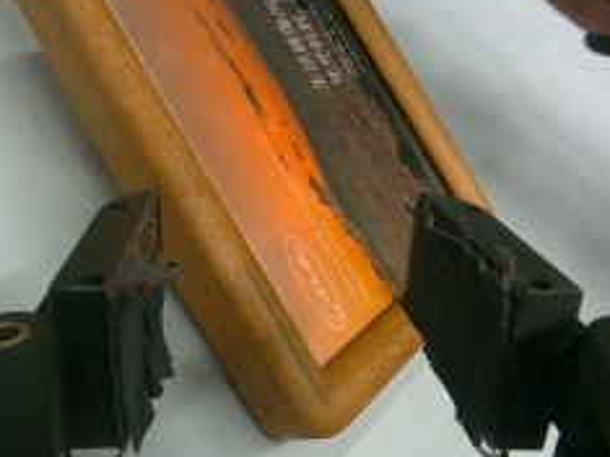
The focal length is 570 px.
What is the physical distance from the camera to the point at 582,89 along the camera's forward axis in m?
0.380

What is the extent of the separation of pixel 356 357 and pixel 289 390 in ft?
0.082

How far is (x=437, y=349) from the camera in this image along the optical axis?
98 millimetres

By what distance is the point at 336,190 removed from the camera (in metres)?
0.175

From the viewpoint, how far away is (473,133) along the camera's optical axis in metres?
0.289

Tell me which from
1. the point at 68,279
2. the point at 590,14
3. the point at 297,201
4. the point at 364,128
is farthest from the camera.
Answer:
the point at 590,14

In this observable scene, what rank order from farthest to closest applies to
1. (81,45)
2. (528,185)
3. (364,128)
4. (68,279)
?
(528,185), (364,128), (81,45), (68,279)

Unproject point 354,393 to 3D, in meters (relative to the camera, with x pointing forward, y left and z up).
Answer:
(0.147, -0.012, -0.042)

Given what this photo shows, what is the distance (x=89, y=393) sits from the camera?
7.3 cm

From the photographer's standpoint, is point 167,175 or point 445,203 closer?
point 445,203

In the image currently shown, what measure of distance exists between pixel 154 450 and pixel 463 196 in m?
0.134

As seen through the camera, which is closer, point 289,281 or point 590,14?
point 289,281

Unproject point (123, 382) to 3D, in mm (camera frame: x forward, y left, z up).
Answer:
(74, 25, -21)

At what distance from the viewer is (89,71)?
0.135 m

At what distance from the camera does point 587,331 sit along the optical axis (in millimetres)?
76

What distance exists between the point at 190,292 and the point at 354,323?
1.89 inches

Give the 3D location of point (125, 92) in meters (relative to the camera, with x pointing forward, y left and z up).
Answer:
(0.134, 0.044, 0.034)

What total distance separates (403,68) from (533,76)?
0.597 ft

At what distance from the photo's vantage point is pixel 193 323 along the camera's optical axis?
0.159 metres

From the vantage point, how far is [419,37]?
12.52 inches

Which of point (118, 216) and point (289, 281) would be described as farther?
point (289, 281)

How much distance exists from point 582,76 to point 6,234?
37.6 cm

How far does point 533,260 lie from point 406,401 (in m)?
0.107
